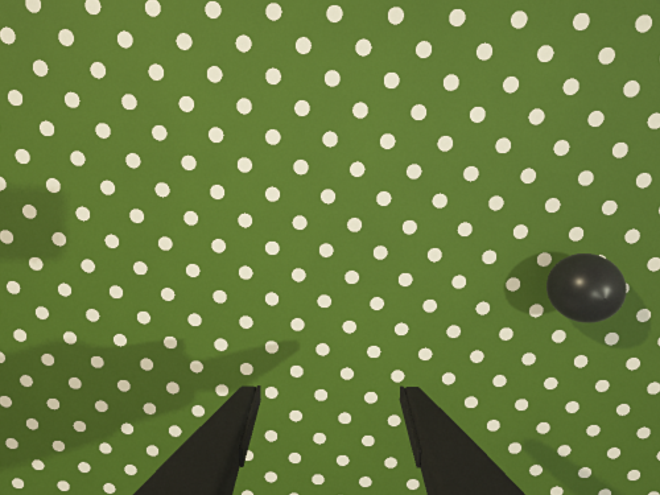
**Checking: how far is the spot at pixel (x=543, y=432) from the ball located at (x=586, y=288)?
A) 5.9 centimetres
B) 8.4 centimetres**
B) 8.4 centimetres

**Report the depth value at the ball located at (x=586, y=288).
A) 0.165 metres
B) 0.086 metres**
A) 0.165 metres

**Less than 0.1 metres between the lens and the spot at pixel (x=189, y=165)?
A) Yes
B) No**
B) No

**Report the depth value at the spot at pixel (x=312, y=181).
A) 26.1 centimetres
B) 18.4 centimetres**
B) 18.4 centimetres

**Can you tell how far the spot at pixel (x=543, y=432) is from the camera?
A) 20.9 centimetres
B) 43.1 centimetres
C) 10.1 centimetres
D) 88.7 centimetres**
A) 20.9 centimetres

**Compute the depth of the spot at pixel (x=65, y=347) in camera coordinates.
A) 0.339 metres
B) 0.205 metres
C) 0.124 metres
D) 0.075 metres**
B) 0.205 metres

